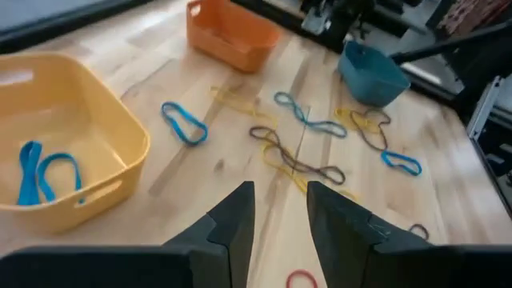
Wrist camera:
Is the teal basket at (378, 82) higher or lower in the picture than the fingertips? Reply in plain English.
In the picture, the teal basket at (378, 82) appears higher than the fingertips.
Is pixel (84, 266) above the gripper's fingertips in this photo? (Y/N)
N.
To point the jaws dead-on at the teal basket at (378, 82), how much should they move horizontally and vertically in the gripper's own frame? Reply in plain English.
0.205 m to the right and 0.004 m up to line up with the teal basket at (378, 82).
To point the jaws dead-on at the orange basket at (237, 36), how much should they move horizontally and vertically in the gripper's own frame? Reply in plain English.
0.052 m to the left and 0.084 m up to line up with the orange basket at (237, 36).
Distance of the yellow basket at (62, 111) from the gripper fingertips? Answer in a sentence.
I'd put it at 0.268 m.
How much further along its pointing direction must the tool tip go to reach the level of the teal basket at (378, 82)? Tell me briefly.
Approximately 0.382 m.
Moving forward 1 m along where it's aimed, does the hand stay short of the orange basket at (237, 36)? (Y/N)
N
